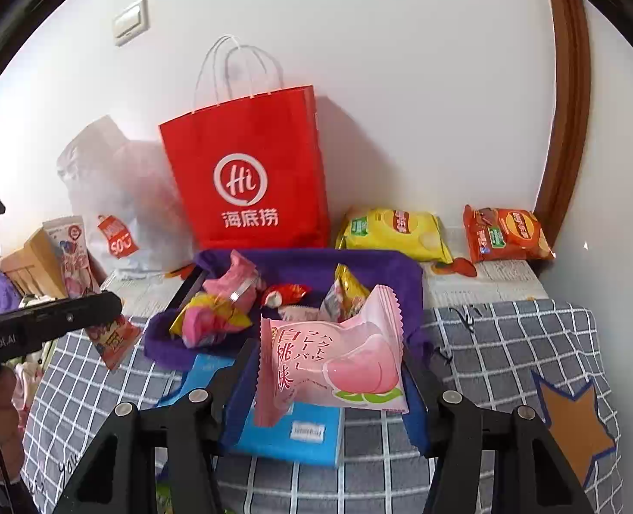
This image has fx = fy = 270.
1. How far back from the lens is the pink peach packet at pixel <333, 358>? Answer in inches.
Estimated at 3.6 inches.
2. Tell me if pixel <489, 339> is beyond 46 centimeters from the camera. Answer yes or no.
No
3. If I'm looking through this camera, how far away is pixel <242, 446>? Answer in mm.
About 168 millimeters.
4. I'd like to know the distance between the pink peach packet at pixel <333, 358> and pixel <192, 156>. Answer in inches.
Close to 14.6 inches.
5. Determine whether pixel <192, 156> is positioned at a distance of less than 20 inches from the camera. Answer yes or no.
Yes
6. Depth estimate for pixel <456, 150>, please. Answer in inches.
15.7 inches.
